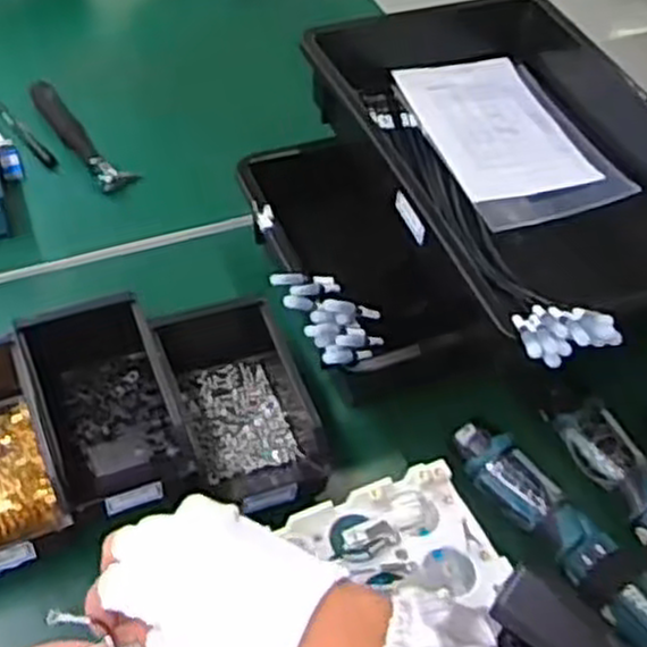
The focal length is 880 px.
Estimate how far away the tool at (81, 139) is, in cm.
100.1
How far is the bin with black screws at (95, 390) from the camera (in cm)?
73.1
